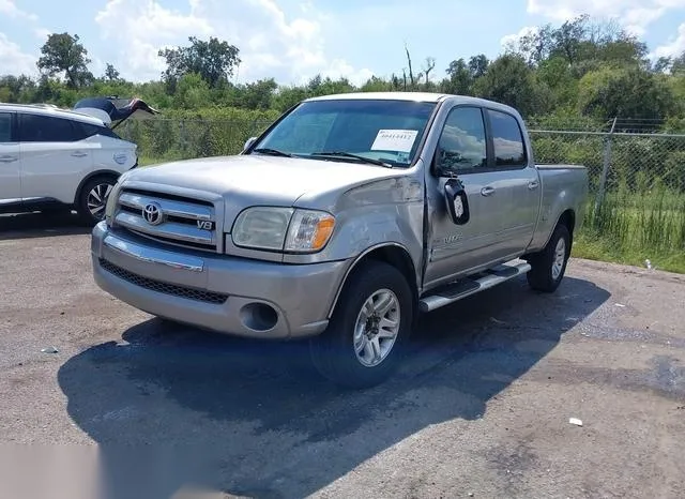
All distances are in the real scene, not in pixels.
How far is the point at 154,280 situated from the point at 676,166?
9750 mm

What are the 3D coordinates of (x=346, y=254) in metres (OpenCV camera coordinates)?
(0.02, 0.03, 3.99)

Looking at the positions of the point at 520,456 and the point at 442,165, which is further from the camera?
the point at 442,165

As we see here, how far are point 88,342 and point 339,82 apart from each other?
47.7 m

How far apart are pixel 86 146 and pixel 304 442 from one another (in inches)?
285

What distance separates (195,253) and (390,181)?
1345mm

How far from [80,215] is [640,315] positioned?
7.54 meters

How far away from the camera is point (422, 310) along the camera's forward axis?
4.81 metres

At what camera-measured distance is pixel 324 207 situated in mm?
3885

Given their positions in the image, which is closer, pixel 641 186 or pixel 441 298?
pixel 441 298

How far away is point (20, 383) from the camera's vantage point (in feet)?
13.9

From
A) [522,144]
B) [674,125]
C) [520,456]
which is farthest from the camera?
[674,125]

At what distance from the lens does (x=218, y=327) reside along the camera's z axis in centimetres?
387

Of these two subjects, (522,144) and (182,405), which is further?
(522,144)

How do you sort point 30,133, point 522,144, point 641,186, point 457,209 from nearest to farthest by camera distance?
point 457,209 → point 522,144 → point 30,133 → point 641,186

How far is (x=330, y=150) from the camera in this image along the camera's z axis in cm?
511

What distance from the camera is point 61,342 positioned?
503 centimetres

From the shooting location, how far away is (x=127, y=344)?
198 inches

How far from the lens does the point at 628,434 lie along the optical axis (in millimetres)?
4074

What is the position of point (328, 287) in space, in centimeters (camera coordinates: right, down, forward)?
(-8, 22, 389)

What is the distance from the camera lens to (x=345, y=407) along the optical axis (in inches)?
162

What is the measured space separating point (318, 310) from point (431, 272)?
1.33m

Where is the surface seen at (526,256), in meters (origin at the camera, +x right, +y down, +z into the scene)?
(1.94, 0.07, 7.02)
